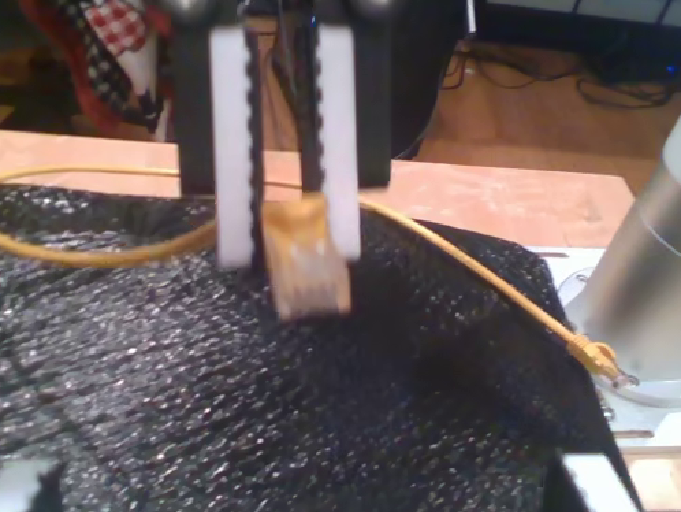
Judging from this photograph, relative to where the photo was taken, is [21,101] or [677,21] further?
[677,21]

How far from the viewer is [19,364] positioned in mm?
413

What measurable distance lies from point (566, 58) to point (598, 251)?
176.7 cm

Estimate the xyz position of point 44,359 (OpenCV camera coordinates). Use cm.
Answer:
(-14.8, 5.2, 41.7)

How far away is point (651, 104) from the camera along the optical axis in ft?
7.274

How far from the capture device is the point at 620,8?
211.2cm

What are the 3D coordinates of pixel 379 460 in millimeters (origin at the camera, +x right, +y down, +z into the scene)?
(19, 101, 413)

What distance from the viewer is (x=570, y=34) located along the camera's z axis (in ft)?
7.223

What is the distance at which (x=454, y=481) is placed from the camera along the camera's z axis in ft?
1.360

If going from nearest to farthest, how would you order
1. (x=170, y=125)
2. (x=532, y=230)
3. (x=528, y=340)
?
(x=528, y=340), (x=532, y=230), (x=170, y=125)

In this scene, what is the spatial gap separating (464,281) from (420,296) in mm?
35

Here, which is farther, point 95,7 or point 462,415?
point 95,7

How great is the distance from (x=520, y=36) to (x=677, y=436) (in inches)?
71.23

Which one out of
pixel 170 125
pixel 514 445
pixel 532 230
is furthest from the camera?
pixel 170 125

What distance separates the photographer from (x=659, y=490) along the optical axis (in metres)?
0.529

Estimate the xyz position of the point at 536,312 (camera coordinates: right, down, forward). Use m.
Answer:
(0.118, 0.034, 0.503)

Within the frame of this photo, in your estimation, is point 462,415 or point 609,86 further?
point 609,86

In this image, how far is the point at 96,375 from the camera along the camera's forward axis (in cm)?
41.7

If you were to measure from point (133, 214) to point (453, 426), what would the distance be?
223 mm

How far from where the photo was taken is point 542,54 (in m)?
2.298

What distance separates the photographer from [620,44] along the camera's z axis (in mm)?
2204

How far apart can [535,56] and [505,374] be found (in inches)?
77.19

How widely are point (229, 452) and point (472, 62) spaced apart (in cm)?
194.3
